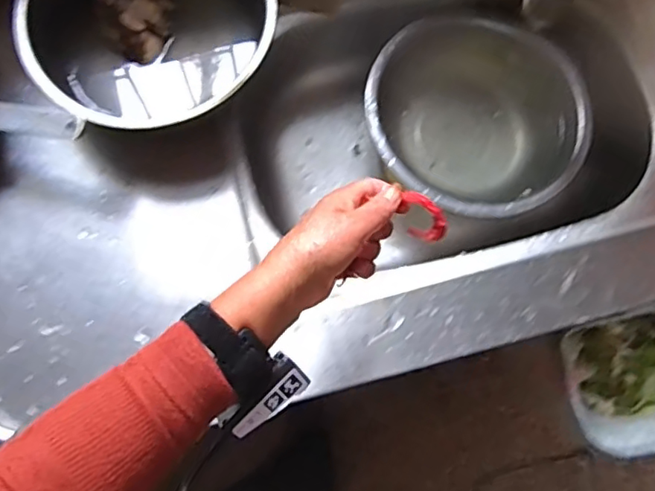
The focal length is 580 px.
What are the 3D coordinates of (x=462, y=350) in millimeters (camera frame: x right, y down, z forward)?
(137, 105, 593)

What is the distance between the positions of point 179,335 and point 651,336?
66.4 centimetres

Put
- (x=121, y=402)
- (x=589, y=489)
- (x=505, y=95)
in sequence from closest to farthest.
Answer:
1. (x=121, y=402)
2. (x=505, y=95)
3. (x=589, y=489)

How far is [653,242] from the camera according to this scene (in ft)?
2.056

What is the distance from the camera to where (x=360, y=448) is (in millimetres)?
1312

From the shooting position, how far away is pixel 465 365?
1.352m

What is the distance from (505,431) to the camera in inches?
53.19

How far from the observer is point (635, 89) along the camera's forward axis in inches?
26.62

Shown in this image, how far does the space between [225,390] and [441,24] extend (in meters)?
0.541

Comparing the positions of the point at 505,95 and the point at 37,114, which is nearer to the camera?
the point at 37,114

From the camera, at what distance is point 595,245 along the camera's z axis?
629 millimetres

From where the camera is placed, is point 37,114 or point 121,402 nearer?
point 121,402

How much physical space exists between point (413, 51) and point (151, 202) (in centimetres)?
38.3

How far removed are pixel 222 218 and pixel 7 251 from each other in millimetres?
222

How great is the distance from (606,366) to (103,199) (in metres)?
0.670

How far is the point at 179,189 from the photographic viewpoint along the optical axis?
62.7 centimetres

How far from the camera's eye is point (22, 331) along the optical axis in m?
0.570

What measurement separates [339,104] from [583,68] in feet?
1.002

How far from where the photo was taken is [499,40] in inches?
28.22

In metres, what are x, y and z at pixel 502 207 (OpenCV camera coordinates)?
(0.201, -0.045, 0.666)

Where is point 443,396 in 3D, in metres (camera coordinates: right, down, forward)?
(0.264, 0.343, 1.340)

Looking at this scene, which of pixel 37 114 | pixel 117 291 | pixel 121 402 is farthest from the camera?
pixel 117 291

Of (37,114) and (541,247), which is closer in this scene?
(37,114)
